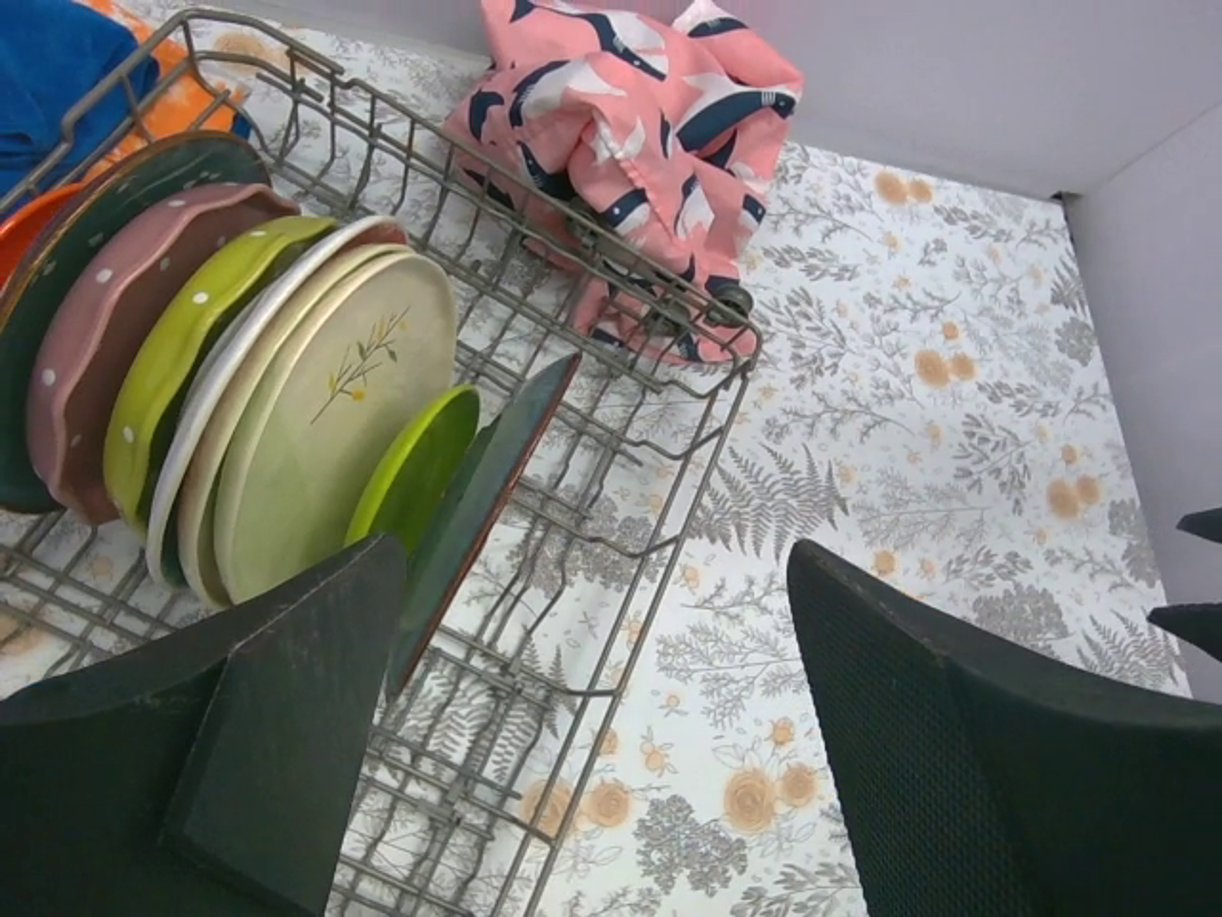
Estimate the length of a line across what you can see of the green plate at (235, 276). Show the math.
Physical size ≈ 14.6 cm
Opposite edges: (110, 493), (279, 218)
Size in pixels = √((279 − 110)² + (493 − 218)²) = 323 px
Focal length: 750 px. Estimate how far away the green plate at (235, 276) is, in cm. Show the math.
Depth = focal length × physical size / size in pixels = 750 × 14.6 / 323 = 33.9 cm
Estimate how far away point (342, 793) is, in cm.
12.0
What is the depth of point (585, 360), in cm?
58.7
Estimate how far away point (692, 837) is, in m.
0.504
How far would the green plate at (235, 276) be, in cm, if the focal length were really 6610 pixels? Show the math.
Depth = focal length × physical size / size in pixels = 6610 × 14.6 / 323 = 298.8 cm
